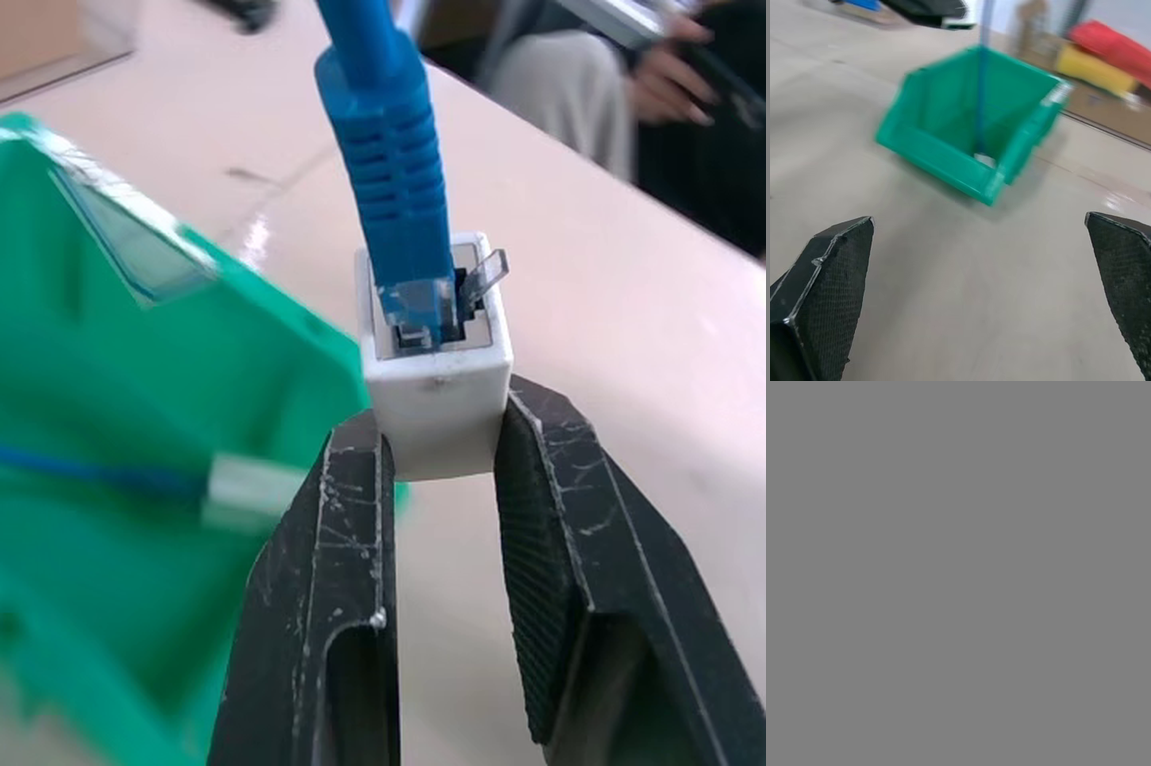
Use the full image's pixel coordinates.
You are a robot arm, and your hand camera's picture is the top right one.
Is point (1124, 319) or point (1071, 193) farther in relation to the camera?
point (1071, 193)

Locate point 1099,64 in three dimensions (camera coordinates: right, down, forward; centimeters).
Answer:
(18.3, -16.6, 41.5)

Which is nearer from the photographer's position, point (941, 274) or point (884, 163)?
point (941, 274)

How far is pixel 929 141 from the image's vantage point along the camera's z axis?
0.26 metres

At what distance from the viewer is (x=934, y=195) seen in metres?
0.26

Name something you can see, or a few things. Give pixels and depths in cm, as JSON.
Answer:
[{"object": "bin", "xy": [938, 151], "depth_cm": 25.8}]

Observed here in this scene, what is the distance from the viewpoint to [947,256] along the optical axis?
22.1 centimetres

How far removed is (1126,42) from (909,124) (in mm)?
306

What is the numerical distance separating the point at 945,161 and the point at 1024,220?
3.20 inches

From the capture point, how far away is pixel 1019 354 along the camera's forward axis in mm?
177

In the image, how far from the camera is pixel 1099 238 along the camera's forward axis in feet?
0.31

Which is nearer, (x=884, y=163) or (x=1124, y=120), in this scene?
(x=884, y=163)

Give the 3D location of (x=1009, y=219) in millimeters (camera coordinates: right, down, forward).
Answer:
(40, 24, 260)

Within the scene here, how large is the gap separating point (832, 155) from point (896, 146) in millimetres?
60

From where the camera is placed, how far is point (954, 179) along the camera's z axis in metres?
0.25

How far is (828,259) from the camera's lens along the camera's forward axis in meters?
0.07

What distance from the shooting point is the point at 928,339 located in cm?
17.5

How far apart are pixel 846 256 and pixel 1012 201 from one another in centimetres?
21.4
